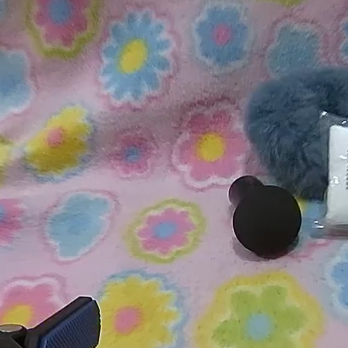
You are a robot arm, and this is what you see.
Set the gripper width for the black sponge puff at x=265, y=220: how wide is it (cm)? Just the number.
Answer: 3.9
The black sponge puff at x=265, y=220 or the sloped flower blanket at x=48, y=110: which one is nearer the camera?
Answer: black sponge puff
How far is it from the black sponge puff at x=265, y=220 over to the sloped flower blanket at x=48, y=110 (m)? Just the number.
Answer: 0.201
